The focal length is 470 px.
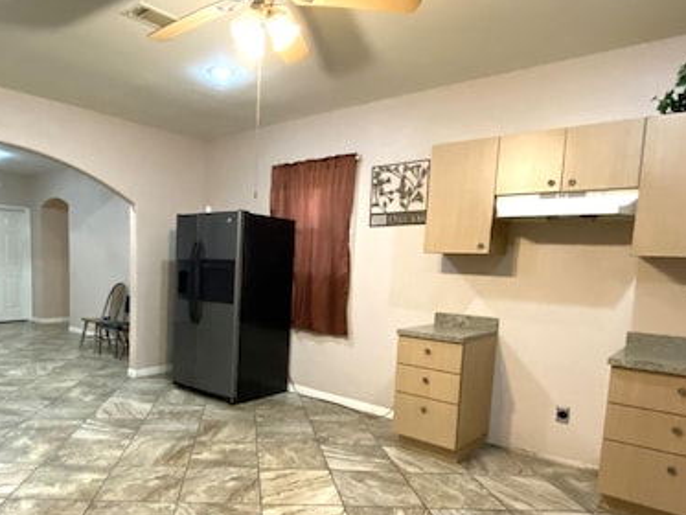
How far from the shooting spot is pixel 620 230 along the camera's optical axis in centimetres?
342

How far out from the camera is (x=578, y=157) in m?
3.21

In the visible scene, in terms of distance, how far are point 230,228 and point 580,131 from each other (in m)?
2.61

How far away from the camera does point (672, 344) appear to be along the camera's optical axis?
126 inches

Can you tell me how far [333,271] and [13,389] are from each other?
3.36 metres

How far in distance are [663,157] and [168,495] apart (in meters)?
3.27

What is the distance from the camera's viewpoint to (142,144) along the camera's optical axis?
16.3ft

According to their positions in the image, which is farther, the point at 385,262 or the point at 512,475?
the point at 385,262

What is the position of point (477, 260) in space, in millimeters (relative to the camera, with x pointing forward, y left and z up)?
(3862, -961, -55)

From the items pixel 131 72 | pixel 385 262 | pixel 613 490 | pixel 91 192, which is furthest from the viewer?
pixel 91 192

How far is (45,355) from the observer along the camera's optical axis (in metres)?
5.56

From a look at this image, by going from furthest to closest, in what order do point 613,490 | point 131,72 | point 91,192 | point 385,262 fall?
point 91,192, point 385,262, point 131,72, point 613,490

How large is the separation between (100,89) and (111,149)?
0.89m

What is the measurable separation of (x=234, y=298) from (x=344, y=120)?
1.92 m

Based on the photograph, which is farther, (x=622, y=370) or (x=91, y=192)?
(x=91, y=192)

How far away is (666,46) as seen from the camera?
3366 millimetres

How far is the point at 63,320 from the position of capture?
8441 millimetres

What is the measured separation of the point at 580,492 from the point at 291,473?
5.72ft

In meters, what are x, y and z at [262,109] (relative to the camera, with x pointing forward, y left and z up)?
(4.57, 0.80, 1.35)

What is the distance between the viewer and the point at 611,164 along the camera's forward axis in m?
3.12

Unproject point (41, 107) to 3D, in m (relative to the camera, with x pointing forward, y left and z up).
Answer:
(4.03, 2.72, 1.34)

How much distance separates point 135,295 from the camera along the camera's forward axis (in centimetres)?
490
